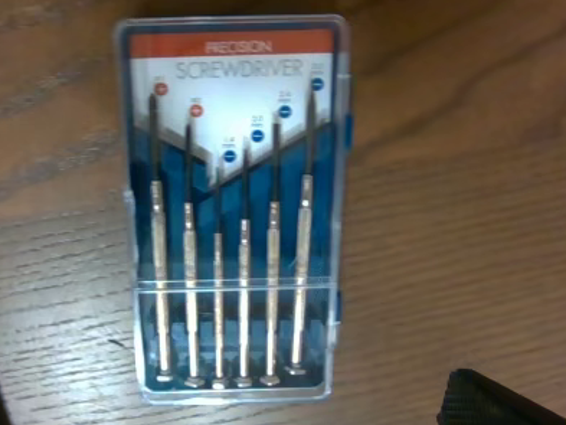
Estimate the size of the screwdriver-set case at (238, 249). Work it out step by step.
Actual span: about 13.3 cm
Edges: (231, 17), (243, 400)
Apparent span = sqrt((243 - 231)^2 + (400 - 17)^2) = 383 px
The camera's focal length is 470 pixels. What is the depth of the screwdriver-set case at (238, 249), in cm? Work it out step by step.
Distance = focal length * actual span / apparent span = 470 * 13.3 / 383 = 16.3 cm
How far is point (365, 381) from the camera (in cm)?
18.8
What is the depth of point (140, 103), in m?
0.15
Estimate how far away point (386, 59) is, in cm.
15.4
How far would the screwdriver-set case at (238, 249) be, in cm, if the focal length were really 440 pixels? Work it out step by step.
Distance = focal length * actual span / apparent span = 440 * 13.3 / 383 = 15.3 cm
